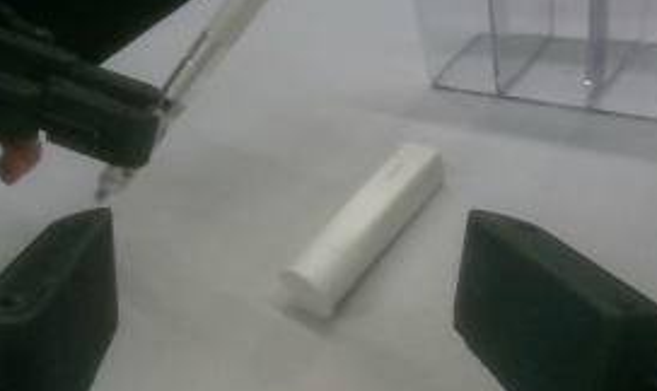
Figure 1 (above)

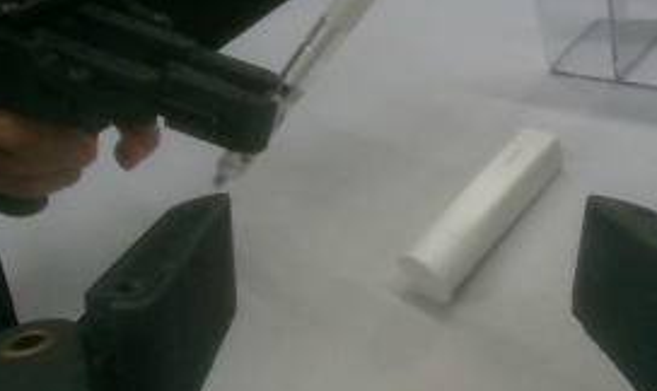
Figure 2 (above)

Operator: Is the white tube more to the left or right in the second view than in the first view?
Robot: right
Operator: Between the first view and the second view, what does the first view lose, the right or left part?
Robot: left
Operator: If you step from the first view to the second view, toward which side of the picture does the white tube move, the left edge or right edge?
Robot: right edge
